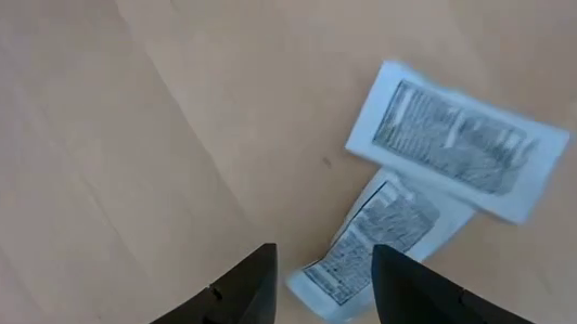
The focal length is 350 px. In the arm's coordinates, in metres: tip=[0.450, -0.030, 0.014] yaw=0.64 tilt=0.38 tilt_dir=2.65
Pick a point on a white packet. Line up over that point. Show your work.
White packet: pixel (483, 153)
Where the gripper would land: (330, 253)
Gap right in the image ≈ 0.049 m
Gap up in the image ≈ 0.033 m
Image right, in the arm's axes = (cos(yaw), sin(yaw)) = (cos(0.64), sin(0.64)) = (0.802, 0.597)
Image up, in the arm's axes = (-sin(yaw), cos(yaw)) = (-0.597, 0.802)
Move = gap right * image right + gap up * image up = 0.049 * (0.802, 0.597) + 0.033 * (-0.597, 0.802) = (0.020, 0.056) m
New position = tip + move = (0.450, -0.030) + (0.020, 0.056) = (0.470, 0.026) m
Length of the move = sqrt(0.020^2 + 0.056^2) = 0.059 m
Lined up already (within 0.02 m)? 0.059 >= 0.02, so no
